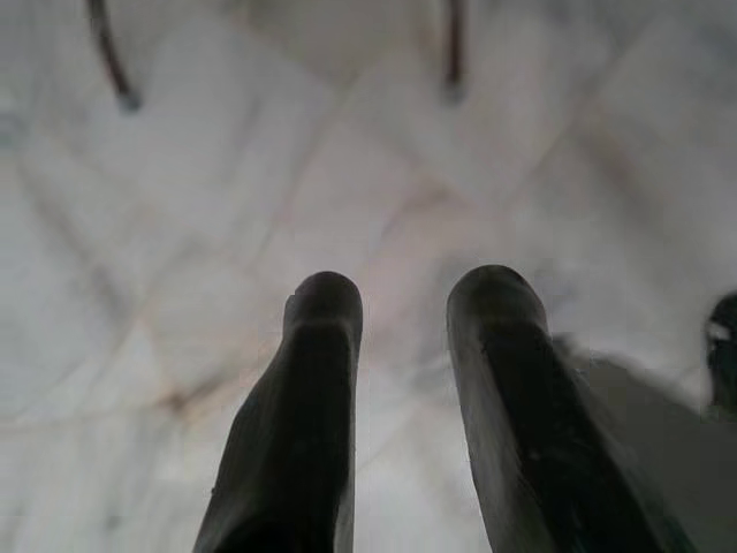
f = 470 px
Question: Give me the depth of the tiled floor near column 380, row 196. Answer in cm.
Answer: The camera is 56.3 centimeters from the tiled floor near column 380, row 196.

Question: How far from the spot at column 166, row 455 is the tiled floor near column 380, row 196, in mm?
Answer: Just about 436 millimeters.

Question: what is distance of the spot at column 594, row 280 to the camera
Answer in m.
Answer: That's 0.540 meters.

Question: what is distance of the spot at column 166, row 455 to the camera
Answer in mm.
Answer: The depth is 611 millimeters.

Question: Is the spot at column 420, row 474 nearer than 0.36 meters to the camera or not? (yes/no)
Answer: No.

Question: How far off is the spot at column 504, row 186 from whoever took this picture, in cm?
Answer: About 54.7 centimeters from the camera.

